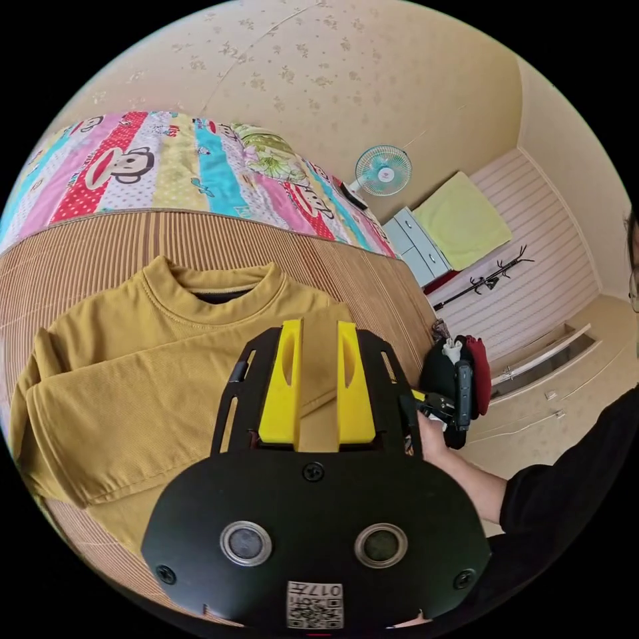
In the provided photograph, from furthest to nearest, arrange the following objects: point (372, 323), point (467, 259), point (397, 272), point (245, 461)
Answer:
point (467, 259) → point (397, 272) → point (372, 323) → point (245, 461)

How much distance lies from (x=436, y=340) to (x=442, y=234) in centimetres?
196.7

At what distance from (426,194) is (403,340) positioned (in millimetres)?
2702

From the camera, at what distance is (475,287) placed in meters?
2.170

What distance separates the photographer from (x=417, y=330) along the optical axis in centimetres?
91.6

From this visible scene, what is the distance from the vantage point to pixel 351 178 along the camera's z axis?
4.901ft

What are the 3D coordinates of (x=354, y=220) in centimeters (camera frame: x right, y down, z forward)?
(18.9, -65.5, 105.7)

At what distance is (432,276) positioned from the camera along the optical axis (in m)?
2.181

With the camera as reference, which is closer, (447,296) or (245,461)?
(245,461)

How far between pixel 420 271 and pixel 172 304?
2.645 m

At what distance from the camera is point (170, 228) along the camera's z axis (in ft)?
0.852

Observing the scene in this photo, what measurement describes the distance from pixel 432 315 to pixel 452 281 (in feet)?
5.583

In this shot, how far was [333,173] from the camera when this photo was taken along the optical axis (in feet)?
4.499

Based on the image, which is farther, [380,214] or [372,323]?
[380,214]

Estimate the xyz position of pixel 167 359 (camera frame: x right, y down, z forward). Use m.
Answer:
(-0.192, 0.041, 0.179)

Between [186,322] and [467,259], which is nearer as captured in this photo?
[186,322]

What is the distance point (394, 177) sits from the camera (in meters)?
1.122

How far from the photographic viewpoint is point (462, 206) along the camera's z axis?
6.059ft

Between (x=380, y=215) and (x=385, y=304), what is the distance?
207.9 centimetres

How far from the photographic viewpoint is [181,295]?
0.221 m

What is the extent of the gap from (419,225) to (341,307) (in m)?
2.456

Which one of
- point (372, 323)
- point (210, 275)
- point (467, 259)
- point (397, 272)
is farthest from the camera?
point (467, 259)

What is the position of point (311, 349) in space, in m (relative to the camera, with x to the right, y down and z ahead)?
(-0.025, 0.047, 0.358)
